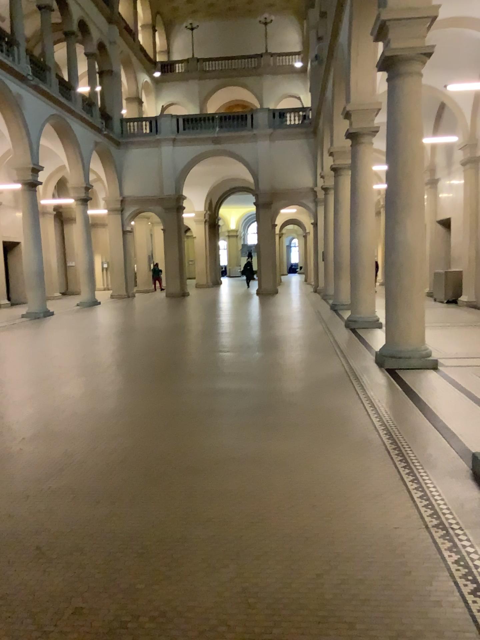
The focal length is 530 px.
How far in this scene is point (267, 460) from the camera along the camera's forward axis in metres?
4.08

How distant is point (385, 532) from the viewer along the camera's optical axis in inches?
116

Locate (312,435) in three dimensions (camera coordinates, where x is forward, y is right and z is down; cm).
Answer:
(456, 63, 105)

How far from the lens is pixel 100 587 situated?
2529 millimetres

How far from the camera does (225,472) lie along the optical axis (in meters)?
3.86

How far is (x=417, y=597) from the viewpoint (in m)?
2.40

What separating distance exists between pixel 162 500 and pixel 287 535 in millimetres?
903

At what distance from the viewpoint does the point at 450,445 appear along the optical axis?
13.6 ft

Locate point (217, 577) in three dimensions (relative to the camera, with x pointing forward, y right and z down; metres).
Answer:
(2.60, -0.11, 1.30)

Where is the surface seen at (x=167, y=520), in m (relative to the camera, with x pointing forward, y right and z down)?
(3.19, -0.43, 1.25)

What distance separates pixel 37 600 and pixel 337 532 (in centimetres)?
158

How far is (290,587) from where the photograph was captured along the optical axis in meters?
2.50

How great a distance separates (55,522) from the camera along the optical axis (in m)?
3.20

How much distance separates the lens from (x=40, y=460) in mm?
4148
